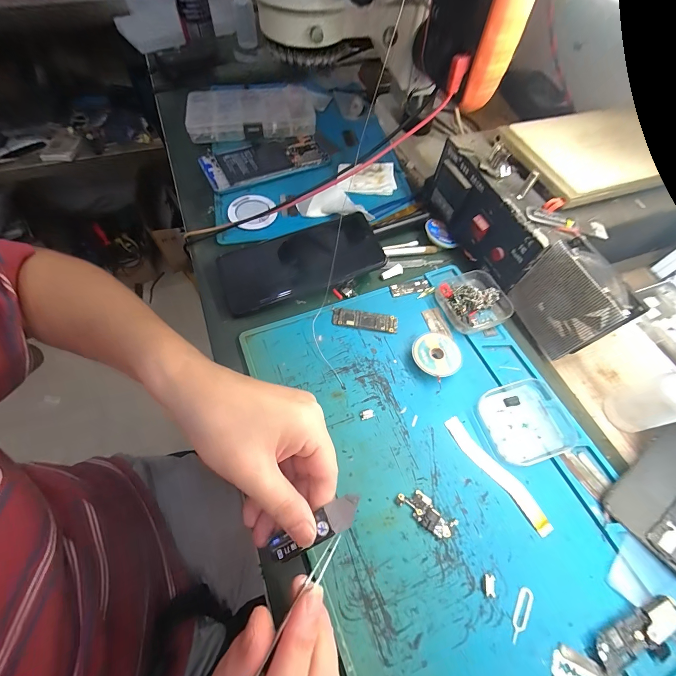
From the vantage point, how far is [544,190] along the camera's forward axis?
0.296m

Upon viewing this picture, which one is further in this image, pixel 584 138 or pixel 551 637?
pixel 584 138

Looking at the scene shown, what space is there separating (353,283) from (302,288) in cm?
5.7

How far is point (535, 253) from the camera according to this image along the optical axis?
0.279 m

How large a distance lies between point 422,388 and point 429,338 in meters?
0.049

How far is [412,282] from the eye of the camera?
0.344 m

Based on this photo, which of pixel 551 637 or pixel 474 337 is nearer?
pixel 551 637

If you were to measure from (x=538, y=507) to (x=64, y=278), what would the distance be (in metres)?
0.422

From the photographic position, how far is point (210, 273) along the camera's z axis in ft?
1.118

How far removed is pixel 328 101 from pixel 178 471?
1.928 ft

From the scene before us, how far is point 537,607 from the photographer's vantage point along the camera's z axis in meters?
0.215

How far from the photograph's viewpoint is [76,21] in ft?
1.899

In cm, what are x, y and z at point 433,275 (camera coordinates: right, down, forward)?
(10.5, -6.9, 35.0)

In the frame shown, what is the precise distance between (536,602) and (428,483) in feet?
0.320

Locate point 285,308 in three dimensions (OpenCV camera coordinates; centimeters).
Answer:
(-5.2, -3.0, 31.8)

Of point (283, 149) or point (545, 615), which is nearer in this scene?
point (545, 615)

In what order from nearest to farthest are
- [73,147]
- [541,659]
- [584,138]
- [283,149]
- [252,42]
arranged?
[541,659] < [584,138] < [283,149] < [252,42] < [73,147]

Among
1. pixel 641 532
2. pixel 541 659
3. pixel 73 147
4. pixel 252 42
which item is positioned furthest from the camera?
pixel 73 147

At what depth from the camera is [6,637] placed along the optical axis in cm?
21.5

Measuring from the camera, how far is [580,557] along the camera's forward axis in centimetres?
22.9

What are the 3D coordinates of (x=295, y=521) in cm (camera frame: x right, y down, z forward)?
(-2.7, 11.5, 19.8)

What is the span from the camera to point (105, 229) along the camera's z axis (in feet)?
3.843

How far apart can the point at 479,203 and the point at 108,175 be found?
4.745 ft
